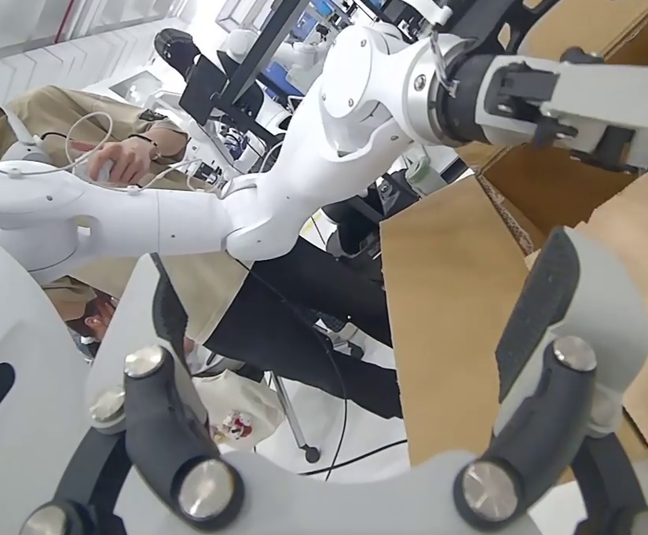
**Question:** Which one is deeper in the image, the point at (160, 176) or the point at (91, 382)?
**Answer:** point at (160, 176)

**Question:** Is the point at (103, 427) more remote from the camera than the point at (64, 342)?
**Answer:** no

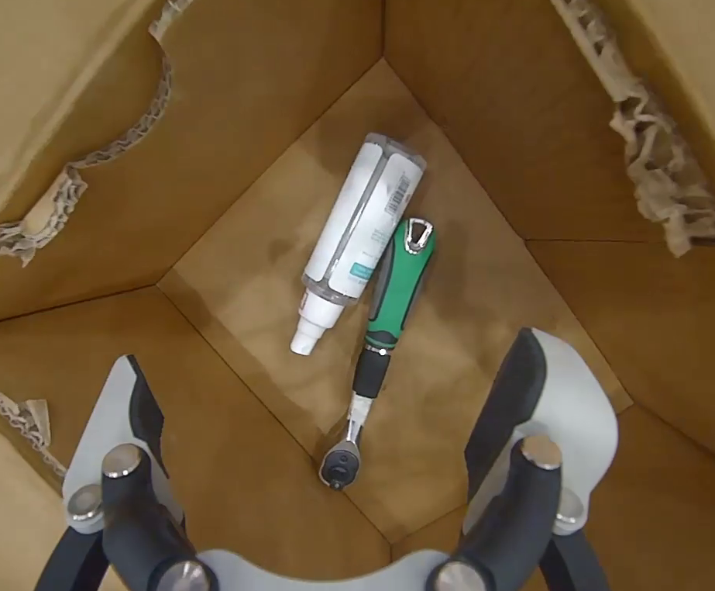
**Question:** Which one is deeper in the image, the point at (214, 460) or the point at (29, 81)?
**Answer:** point at (214, 460)

**Question:** Is the point at (138, 85) more remote from the camera than the point at (551, 499)?
**Answer:** yes

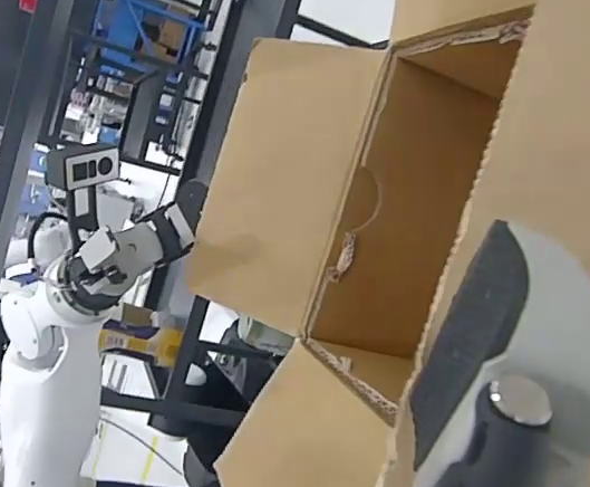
**Question:** Which one is deeper in the image, the point at (501, 257) or the point at (292, 308)?
**Answer:** point at (292, 308)

**Question:** Is the point at (226, 155) more remote from the camera than the point at (175, 350)?
**Answer:** no

